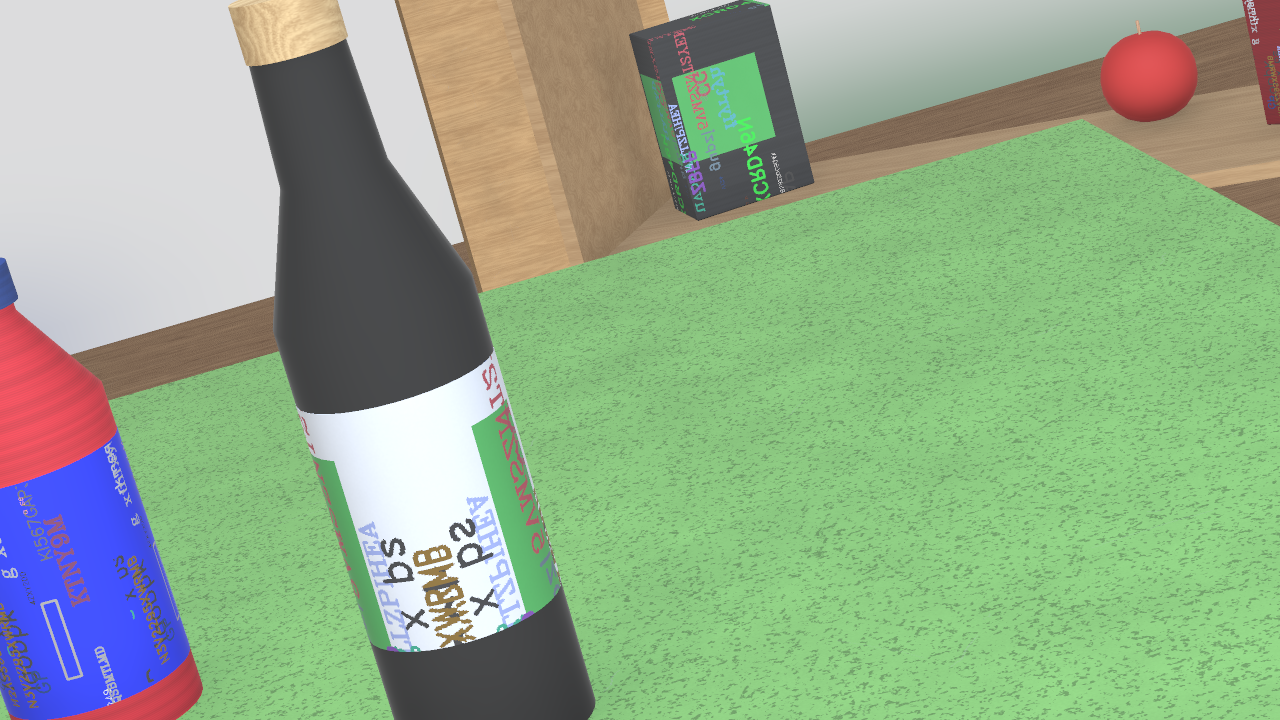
Question: For this image, determine the depth of the bottle at (403, 402). I need it in cm.
Answer: 76.3 cm

Question: How far from the camera would you say pixel (274, 444) is? I need it in cm.
Answer: 119.2 cm

Question: Is pixel (132, 563) more in the foreground than pixel (241, 482)? Answer yes or no.
Answer: Yes

Question: Guess how far pixel (826, 177) is from the lens. I need it in cm.
Answer: 210.4 cm

Question: What's the depth to pixel (1031, 323)? I need it in cm.
Answer: 107.0 cm

